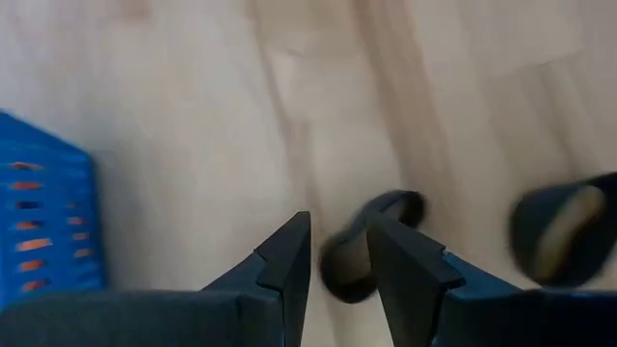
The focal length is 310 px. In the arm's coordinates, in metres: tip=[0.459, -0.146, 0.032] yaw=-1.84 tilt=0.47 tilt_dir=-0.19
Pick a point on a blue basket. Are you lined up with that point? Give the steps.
Blue basket: pixel (50, 230)
Going straight down, the gripper lands at: (337, 227)
Gap right in the picture ≈ -0.108 m
Gap up in the picture ≈ 0.000 m
Picture right, in the arm's axes = (cos(yaw), sin(yaw)) = (cos(-1.84), sin(-1.84)) = (-0.266, -0.964)
Picture up, in the arm's axes = (-sin(yaw), cos(yaw)) = (0.964, -0.266)
Move = gap right × picture right + gap up × picture up = -0.108 × (-0.266, -0.964) + 0.000 × (0.964, -0.266) = (0.029, 0.104) m
Target = tip + move = (0.459, -0.146) + (0.029, 0.104) = (0.488, -0.042) m
Distance to move = √(0.029² + 0.104²) = 0.108 m
Lined up (within 0.02 m)? 0.108 ≥ 0.02, so no
